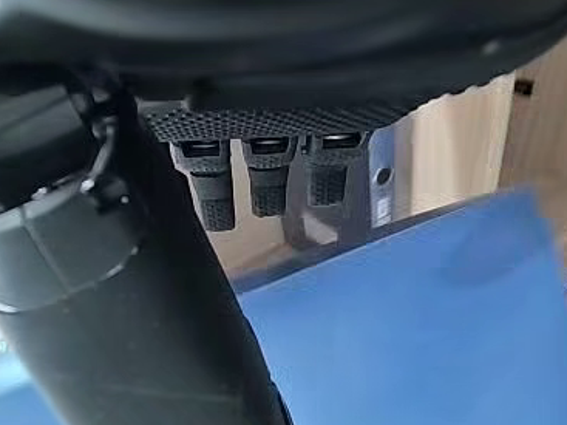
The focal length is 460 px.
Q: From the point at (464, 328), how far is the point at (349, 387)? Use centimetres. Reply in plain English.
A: Measured in 3D, the distance from the point at (464, 328) to the point at (349, 387) is 4.4 centimeters.
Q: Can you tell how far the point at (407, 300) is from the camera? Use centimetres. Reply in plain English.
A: The point at (407, 300) has a depth from the camera of 15.3 centimeters.
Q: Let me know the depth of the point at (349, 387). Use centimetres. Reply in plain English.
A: The picture puts the point at (349, 387) at a depth of 15.1 centimeters.
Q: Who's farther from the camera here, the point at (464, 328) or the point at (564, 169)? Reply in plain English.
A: Seen from the camera, of the point at (464, 328) and the point at (564, 169) the further one is the point at (564, 169).
